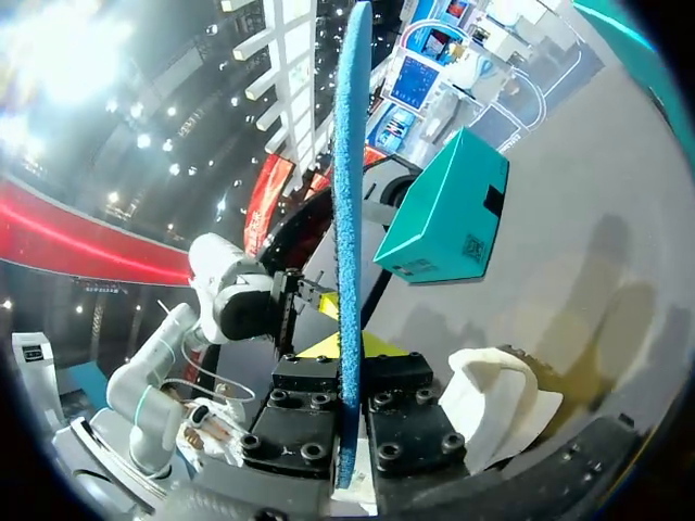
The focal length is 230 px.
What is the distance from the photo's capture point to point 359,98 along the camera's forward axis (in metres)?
0.055

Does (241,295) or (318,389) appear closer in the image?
(318,389)

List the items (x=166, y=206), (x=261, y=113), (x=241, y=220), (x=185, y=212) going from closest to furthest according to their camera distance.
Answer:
(x=166, y=206) < (x=185, y=212) < (x=261, y=113) < (x=241, y=220)

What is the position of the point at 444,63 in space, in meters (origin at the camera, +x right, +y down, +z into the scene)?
(2.391, -4.846, 4.154)

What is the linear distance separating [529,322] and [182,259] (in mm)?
6773

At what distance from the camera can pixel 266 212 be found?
6.175m

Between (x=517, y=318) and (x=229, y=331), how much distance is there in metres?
0.357

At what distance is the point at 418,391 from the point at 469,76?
6626 millimetres

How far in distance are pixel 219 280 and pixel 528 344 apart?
418 mm

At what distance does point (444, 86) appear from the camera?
4.747 meters

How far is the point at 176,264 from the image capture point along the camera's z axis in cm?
483.8

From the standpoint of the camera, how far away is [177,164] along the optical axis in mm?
3950

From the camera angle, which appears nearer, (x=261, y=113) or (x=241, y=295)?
(x=241, y=295)

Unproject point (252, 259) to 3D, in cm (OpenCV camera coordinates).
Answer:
(-15.9, 1.6, 34.3)

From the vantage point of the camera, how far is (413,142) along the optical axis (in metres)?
6.186

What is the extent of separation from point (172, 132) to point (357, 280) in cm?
585.4

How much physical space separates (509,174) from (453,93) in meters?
6.374

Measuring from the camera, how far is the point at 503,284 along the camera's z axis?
11.57 inches

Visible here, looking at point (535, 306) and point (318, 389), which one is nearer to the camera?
point (318, 389)

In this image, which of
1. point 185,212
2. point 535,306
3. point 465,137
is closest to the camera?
point 535,306

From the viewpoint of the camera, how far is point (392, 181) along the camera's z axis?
9.233 ft

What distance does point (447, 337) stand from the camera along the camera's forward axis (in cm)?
36.6

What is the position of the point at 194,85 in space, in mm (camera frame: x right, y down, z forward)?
(-3509, -3675, 3208)
